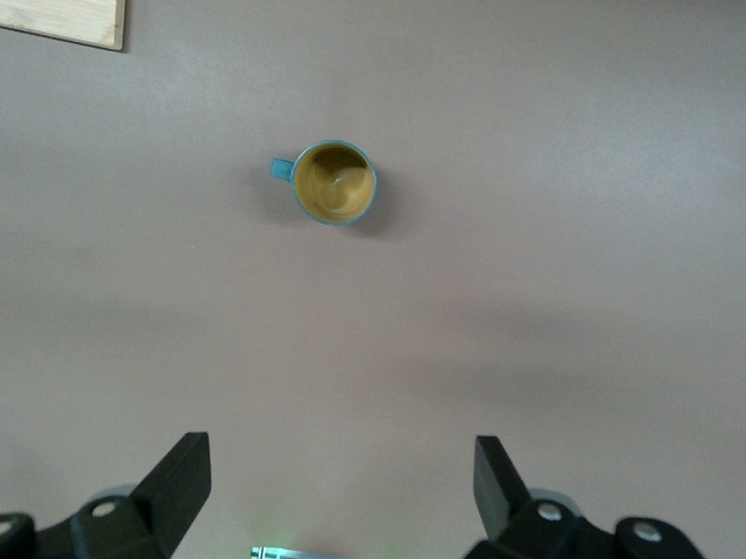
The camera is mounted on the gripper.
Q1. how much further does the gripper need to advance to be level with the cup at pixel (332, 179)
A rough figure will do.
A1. Looks like 38 cm.

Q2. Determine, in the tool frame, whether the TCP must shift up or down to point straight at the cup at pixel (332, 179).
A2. The gripper should go up.

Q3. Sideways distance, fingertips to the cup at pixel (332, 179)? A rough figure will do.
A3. Close to 4 cm to the left.

